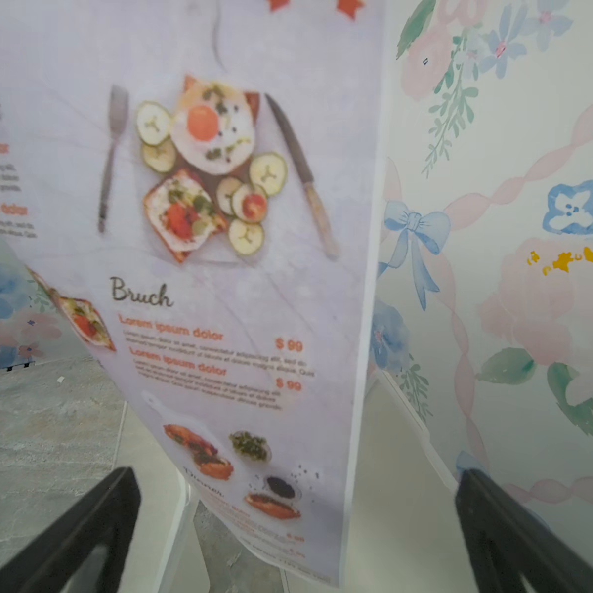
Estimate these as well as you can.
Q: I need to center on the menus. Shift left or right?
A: Left
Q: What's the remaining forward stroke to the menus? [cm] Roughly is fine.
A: 4 cm
